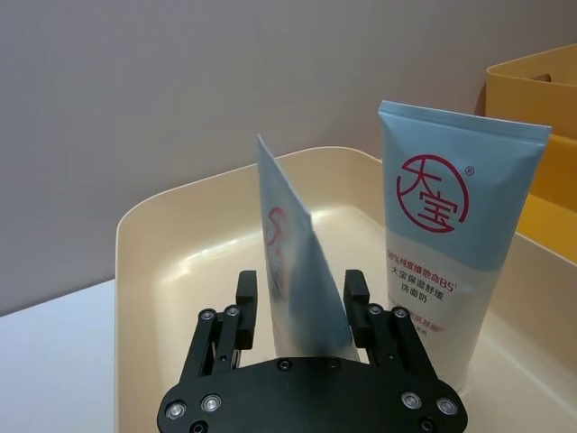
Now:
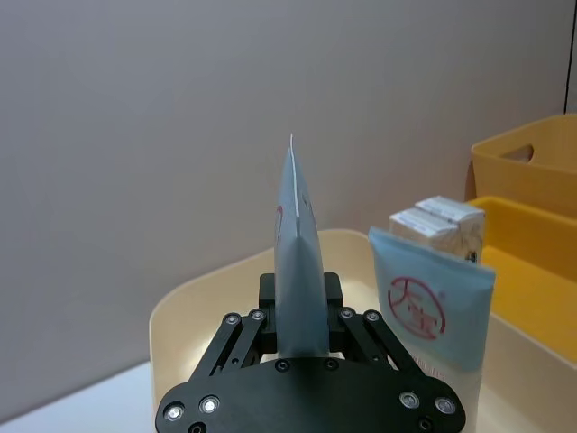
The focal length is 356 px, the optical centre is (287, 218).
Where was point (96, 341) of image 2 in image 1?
[58, 253]
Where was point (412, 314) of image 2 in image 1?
[425, 203]
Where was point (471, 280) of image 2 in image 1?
[513, 143]
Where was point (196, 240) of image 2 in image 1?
[172, 145]
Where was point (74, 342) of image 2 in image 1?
[32, 252]
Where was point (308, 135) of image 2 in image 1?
[307, 31]
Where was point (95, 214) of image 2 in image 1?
[50, 100]
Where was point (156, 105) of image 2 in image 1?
out of view
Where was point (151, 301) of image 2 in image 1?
[121, 212]
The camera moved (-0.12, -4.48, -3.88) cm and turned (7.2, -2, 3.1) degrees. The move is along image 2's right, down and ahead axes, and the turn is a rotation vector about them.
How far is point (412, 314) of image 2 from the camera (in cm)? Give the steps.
In image 1: (425, 203)
Lens distortion: small
Without the rotation = (425, 203) rotated by (-7.2, 2, -3.1) degrees = (440, 240)
Parallax in y = 240 − 314 = -74 px
Pixels from centre = 240 − 218 = 22 px
Depth = (focal length × move down − pixels from centre × move ahead) / parallax = (356 × (-4.48) − 22 × (-3.88)) / (-74) = (-1594.88 − (-85.36)) / (-74) = -1509.52 / (-74) = 20.4 cm
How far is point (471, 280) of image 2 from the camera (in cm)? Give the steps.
In image 1: (513, 143)
Lens distortion: small
Without the rotation = (513, 143) rotated by (-7.2, 2, -3.1) degrees = (523, 175)
Parallax in y = 175 − 280 = -105 px
Pixels from centre = 175 − 218 = -43 px
Depth = (focal length × move down − pixels from centre × move ahead) / parallax = (356 × (-4.48) − (-43) × (-3.88)) / (-105) = (-1594.88 − 166.84) / (-105) = -1761.72 / (-105) = 16.8 cm
